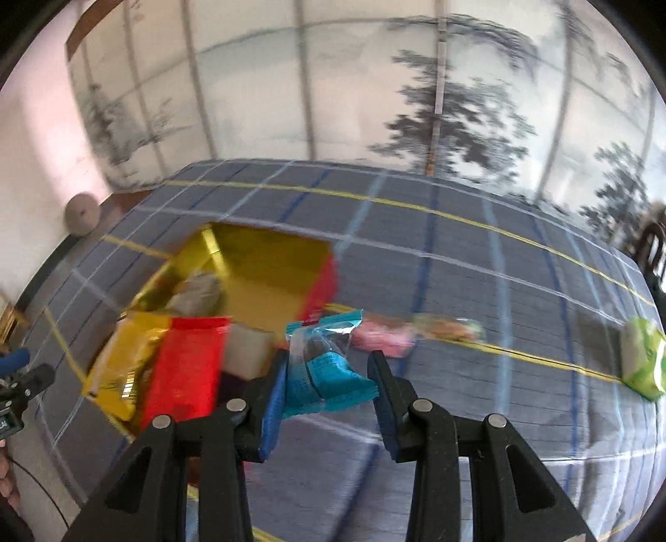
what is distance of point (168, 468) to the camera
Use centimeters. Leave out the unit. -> 4.6
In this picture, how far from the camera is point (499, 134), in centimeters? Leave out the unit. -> 61.7
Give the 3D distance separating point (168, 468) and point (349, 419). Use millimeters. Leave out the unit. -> 154
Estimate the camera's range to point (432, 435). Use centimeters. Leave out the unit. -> 6.0
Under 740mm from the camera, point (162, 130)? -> No.
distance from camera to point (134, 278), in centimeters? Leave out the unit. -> 29.8
